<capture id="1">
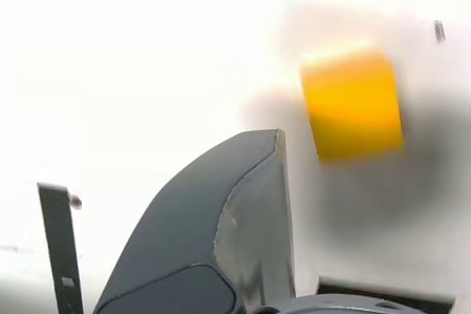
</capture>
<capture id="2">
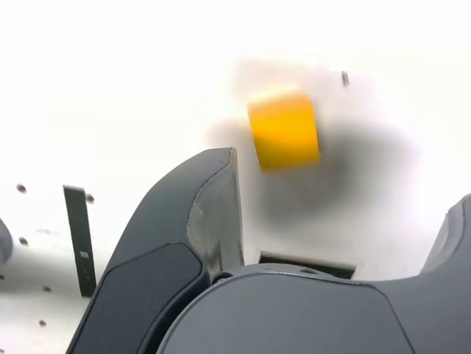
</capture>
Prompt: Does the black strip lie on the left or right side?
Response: Left.

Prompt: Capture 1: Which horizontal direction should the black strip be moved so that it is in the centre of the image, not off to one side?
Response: Right.

